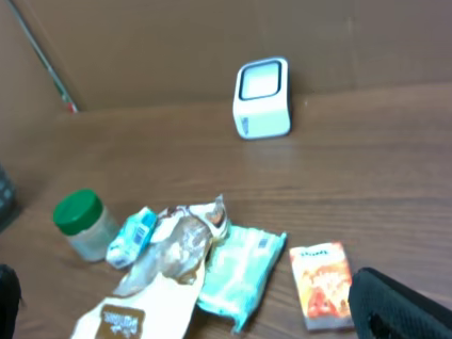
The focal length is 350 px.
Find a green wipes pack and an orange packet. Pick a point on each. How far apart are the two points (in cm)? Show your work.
Green wipes pack: at (243, 259), depth ≈ 36.8 cm
Orange packet: at (321, 269), depth ≈ 32.0 cm
Offset in the image plane ≈ 6.5 cm
Depth offset = 36.8 - 32.0 = 4.8 cm
Straight-line distance = √(offset in the image plane² + depth offset²) = √(6.5² + 4.8²) = 8.1 cm
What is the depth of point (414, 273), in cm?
31.4
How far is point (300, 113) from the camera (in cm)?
59.8
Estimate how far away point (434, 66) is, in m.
0.516
